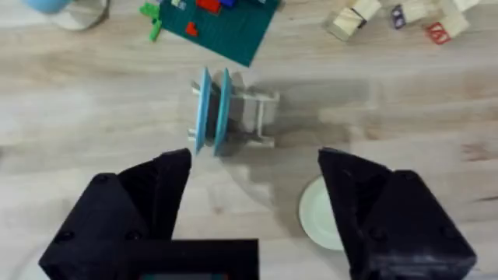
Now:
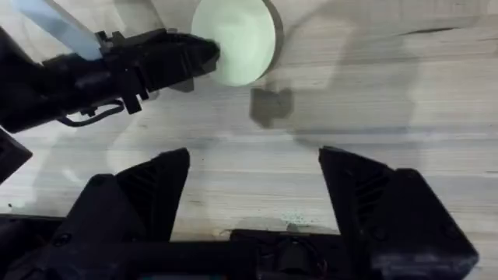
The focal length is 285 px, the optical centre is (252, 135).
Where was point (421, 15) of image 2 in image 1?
[485, 187]
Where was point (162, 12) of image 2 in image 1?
[274, 189]
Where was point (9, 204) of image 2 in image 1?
out of view
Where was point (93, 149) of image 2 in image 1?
out of view
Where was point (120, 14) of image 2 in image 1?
[234, 191]
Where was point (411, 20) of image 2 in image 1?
[478, 191]
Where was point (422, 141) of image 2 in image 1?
out of view
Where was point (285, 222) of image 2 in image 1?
out of view
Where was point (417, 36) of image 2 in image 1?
[485, 203]
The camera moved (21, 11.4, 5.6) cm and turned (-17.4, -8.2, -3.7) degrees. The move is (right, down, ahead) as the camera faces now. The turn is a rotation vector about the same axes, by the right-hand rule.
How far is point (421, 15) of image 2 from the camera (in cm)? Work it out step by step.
In image 1: (485, 187)
Lens distortion: small
With the camera's turn undone = (485, 187) rotated by (17.4, 8.2, 3.7) degrees = (555, 119)
Shift in x = 555 − 421 = 134 px
Pixels from centre = 555 − 252 = 303 px
Depth = (focal length × move right − pixels from centre × move ahead) ÷ shift = (285 × 21 − 303 × 5.6) ÷ 134 = (5985 − 1696.8) ÷ 134 = 4288.2 ÷ 134 = 32.0 cm
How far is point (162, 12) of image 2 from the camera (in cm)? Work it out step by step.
In image 1: (274, 189)
Lens distortion: small
With the camera's turn undone = (274, 189) rotated by (17.4, 8.2, 3.7) degrees = (315, 104)
Shift in x = 315 − 162 = 153 px
Pixels from centre = 315 − 252 = 63 px
Depth = (focal length × move right − pixels from centre × move ahead) ÷ shift = (285 × 21 − 63 × 5.6) ÷ 153 = (5985 − 352.8) ÷ 153 = 5632.2 ÷ 153 = 36.8 cm
